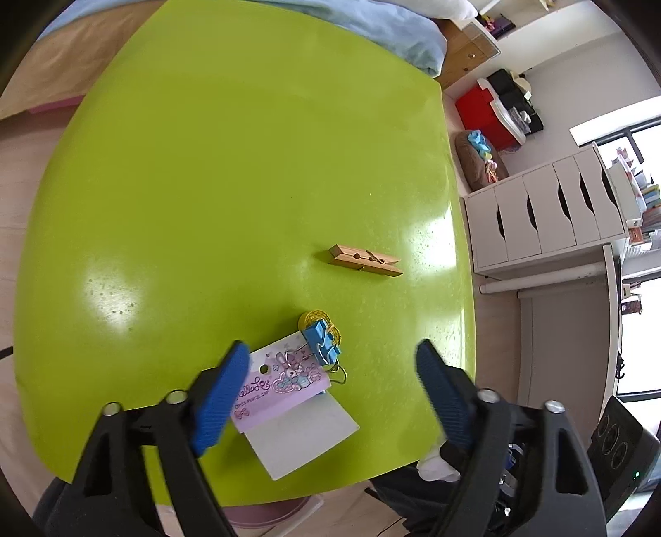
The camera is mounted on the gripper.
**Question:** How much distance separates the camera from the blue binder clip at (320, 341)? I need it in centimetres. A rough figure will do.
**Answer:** Approximately 14 centimetres.

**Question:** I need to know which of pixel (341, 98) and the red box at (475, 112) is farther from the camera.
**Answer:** The red box at (475, 112).

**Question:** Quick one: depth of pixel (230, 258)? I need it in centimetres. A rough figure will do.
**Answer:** Approximately 15 centimetres.

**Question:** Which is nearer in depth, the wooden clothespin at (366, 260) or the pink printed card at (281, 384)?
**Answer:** The pink printed card.

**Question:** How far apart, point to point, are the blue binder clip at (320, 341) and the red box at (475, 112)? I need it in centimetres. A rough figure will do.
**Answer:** Approximately 166 centimetres.

